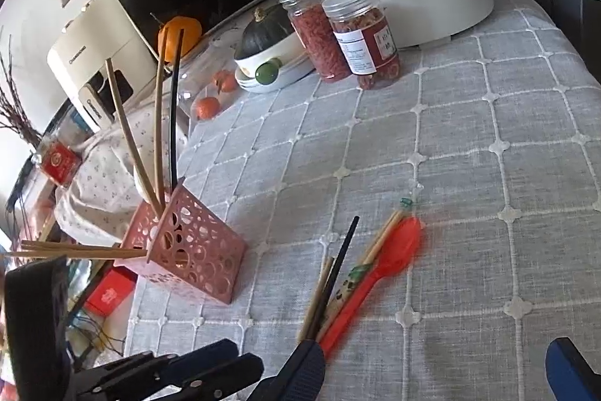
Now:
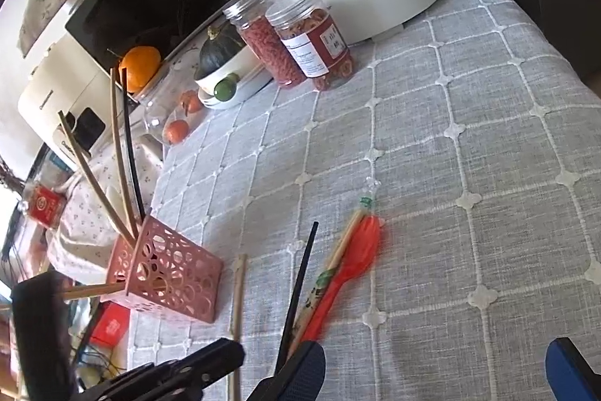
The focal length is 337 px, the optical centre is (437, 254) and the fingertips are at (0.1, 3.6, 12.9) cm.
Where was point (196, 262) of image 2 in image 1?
[220, 240]
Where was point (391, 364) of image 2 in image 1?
[421, 364]
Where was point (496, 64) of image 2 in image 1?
[542, 88]
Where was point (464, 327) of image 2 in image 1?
[498, 334]
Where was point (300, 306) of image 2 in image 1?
[331, 297]
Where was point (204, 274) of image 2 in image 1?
[227, 253]
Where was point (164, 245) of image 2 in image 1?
[191, 218]
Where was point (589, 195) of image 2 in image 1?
out of view
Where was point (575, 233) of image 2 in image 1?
out of view
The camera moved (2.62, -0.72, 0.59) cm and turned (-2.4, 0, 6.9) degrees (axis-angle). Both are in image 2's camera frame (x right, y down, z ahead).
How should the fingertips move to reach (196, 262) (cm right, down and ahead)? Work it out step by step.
In image 1: (220, 240)
Lens distortion: too large to triangulate
Estimated depth ≈ 24.9 cm
Right of the camera ≈ -21.9 cm
Down from the camera ≈ 0.7 cm
Offset = (right, down, depth) − fingertips = (-21.9, 0.7, 24.9) − (0.1, 3.6, 12.9) = (-22.0, -2.9, 12.0) cm
Between the fingers? no
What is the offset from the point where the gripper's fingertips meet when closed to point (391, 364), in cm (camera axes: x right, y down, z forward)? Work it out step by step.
In image 1: (421, 364)
Lens distortion: small
Without the rotation = (421, 364) rotated by (2.4, 0, -6.9) degrees = (434, 350)
Disparity in x = 434 − 391 = 43 px
Pixels from centre = 434 − 437 = -3 px
Depth = (focal length × move right − pixels from centre × move ahead) / disparity = (337 × 2.62 − (-3) × 0.59) / 43 = (882.94 − (-1.77)) / 43 = 884.71 / 43 = 20.6 cm
Right of the camera ≈ -2.9 cm
Down from the camera ≈ 7.1 cm
Offset = (right, down, depth) − fingertips = (-2.9, 7.1, 20.6) − (0.1, 3.6, 12.9) = (-3.0, 3.5, 7.7) cm
Between the fingers? no
